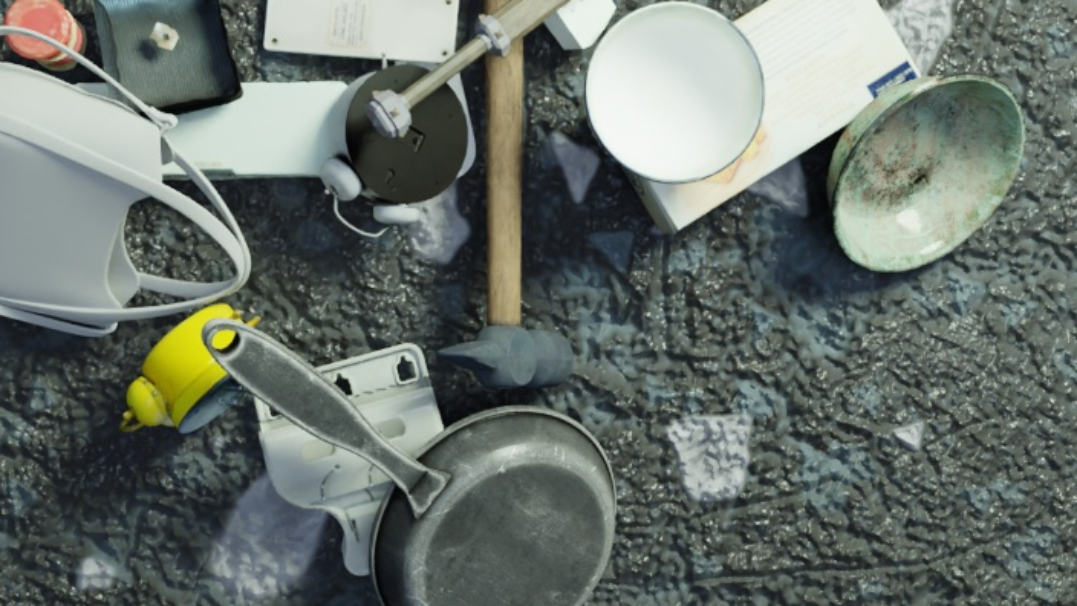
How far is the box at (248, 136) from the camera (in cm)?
98.3
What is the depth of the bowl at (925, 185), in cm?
98.1
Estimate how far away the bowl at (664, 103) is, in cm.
93.1
